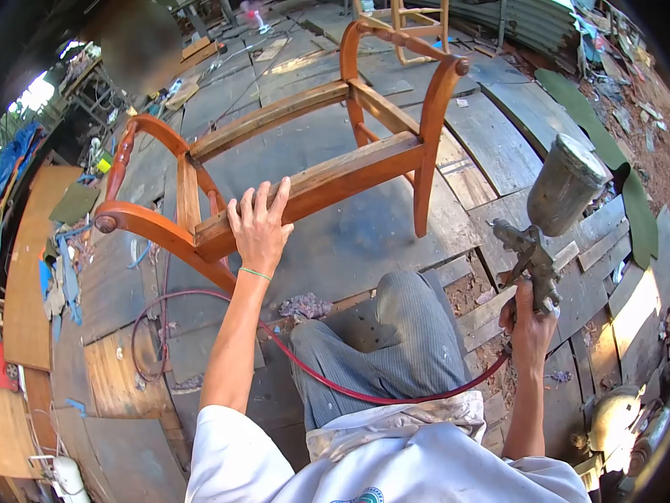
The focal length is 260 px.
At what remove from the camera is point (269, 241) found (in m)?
0.40

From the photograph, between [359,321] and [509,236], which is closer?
[509,236]

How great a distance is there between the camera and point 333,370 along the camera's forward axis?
1.758 feet

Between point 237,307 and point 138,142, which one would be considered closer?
point 237,307

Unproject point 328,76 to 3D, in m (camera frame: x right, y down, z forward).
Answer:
(-0.022, -1.060, 1.301)

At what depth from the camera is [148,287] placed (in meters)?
0.90

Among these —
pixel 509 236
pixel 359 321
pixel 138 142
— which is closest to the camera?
pixel 509 236

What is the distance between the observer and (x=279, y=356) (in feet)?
2.39

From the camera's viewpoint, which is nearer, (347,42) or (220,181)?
(347,42)

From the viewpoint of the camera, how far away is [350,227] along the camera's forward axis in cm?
87.4

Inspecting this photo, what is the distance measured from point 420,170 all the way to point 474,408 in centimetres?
51.0

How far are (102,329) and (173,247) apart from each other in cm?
113.7

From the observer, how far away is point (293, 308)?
0.75 m

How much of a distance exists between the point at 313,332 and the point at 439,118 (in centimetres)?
55.9

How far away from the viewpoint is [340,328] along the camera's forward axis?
741mm

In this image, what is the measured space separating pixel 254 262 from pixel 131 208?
22.0cm

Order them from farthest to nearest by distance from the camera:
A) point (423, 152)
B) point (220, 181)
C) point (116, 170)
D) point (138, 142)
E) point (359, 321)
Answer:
point (138, 142) → point (220, 181) → point (359, 321) → point (423, 152) → point (116, 170)

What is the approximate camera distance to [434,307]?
491 mm

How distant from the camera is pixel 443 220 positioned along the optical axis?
0.85 meters

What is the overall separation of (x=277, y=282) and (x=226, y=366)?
0.52m

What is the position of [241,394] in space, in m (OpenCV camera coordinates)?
(-0.133, 0.207, 0.312)

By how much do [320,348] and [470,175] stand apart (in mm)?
868

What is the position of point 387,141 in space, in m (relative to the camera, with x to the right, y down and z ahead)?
(0.102, -0.210, 0.453)
